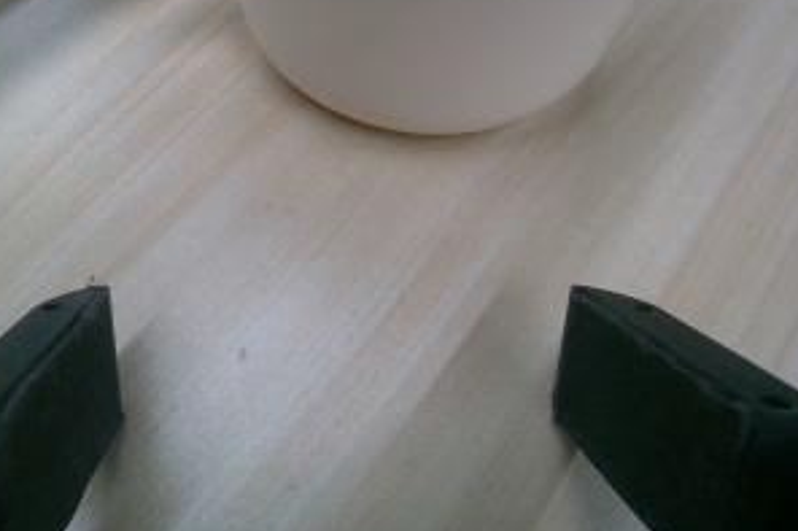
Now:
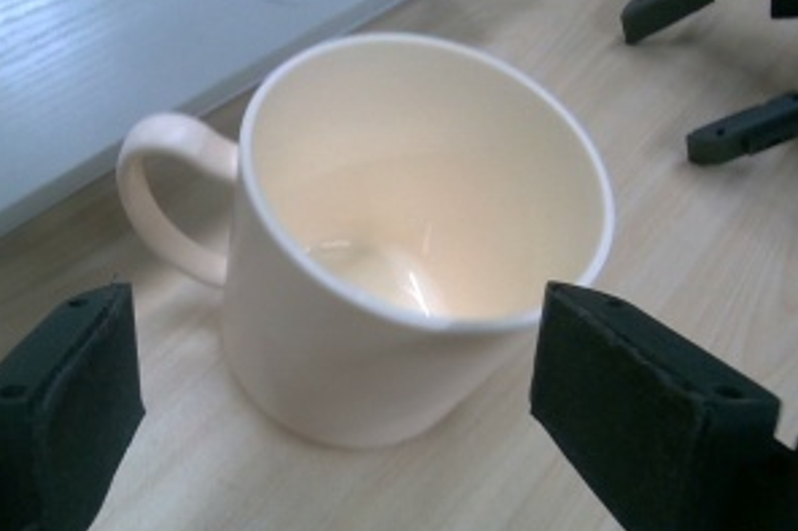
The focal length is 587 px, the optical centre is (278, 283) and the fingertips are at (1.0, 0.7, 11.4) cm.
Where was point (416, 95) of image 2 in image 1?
out of view
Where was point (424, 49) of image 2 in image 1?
out of view
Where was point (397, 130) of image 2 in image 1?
out of view
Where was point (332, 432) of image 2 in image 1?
[429, 119]
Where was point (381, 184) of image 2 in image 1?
out of view
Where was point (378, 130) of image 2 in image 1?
out of view
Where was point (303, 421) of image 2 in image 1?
[382, 114]
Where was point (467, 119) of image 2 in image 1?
out of view
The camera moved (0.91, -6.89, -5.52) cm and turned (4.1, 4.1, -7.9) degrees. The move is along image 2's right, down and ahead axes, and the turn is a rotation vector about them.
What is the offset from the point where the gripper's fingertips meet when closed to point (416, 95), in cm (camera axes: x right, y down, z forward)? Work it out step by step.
Match in image 1: out of view, so can't triangulate
Depth ≈ 16.8 cm
Right of the camera = (x - centre x) × depth / focal length = (416 - 278) × 16.8 / 587 = 3.9 cm
Down from the camera = (y - centre y) × depth / focal length = (95 - 283) × 16.8 / 587 = -5.4 cm
Offset = (right, down, depth) - fingertips = (3.9, -5.4, 16.8) - (1.0, 0.7, 11.4) = (2.9, -6.1, 5.4) cm
Between the fingers? no
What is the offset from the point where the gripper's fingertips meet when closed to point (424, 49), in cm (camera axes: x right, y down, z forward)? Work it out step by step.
Match in image 1: out of view, so can't triangulate
Depth ≈ 15.7 cm
Right of the camera = (x - centre x) × depth / focal length = (424 - 278) × 15.7 / 587 = 3.9 cm
Down from the camera = (y - centre y) × depth / focal length = (49 - 283) × 15.7 / 587 = -6.3 cm
Offset = (right, down, depth) - fingertips = (3.9, -6.3, 15.7) - (1.0, 0.7, 11.4) = (2.9, -7.0, 4.3) cm
Between the fingers? no
